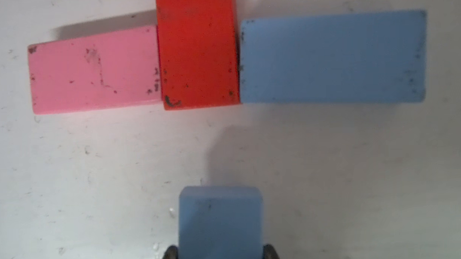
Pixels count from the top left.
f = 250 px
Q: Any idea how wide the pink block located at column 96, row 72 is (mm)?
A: about 28 mm
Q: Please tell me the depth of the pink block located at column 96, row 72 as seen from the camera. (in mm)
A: about 102 mm
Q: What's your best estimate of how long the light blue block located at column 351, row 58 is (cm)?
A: about 6.0 cm
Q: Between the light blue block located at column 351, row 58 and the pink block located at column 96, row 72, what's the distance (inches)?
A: about 3.8 in
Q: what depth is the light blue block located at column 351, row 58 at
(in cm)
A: about 8.5 cm
